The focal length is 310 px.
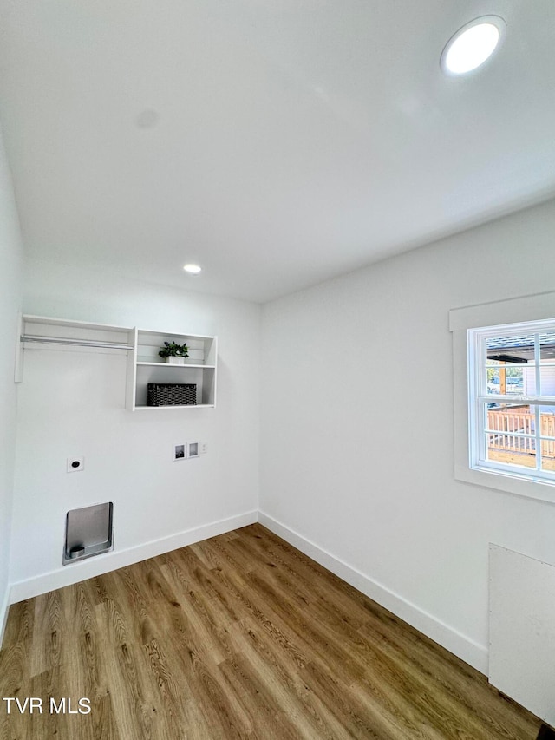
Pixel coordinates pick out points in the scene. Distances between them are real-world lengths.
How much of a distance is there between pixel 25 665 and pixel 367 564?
217 centimetres

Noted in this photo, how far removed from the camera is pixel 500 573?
1.63 m

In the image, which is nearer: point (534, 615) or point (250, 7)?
point (250, 7)

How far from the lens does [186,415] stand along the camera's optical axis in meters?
3.05

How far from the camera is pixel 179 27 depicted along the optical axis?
0.79 meters

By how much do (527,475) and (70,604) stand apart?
3.06 meters

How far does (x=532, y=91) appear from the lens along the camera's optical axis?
3.13ft

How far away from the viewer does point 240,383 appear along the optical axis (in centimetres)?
345

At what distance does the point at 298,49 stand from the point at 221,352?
104 inches

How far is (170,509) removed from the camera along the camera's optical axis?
2.95m

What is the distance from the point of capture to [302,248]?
6.90 ft

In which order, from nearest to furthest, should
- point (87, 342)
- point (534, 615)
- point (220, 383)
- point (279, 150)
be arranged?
1. point (279, 150)
2. point (534, 615)
3. point (87, 342)
4. point (220, 383)

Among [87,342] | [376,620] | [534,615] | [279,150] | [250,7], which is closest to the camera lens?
[250,7]

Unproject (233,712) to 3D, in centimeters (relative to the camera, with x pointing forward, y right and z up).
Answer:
(150, -21, -166)

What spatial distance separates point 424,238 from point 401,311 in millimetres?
474

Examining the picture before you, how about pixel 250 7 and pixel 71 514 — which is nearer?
pixel 250 7

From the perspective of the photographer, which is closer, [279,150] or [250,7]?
[250,7]

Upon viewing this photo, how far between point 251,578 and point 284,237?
2.59m

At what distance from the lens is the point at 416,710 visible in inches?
59.6

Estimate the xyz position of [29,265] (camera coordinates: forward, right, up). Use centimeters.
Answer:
(230, -186, 78)

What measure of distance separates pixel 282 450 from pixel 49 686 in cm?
219

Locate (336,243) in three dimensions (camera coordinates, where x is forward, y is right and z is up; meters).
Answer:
(2.03, 0.38, 0.83)

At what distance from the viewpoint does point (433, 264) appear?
1.99 meters
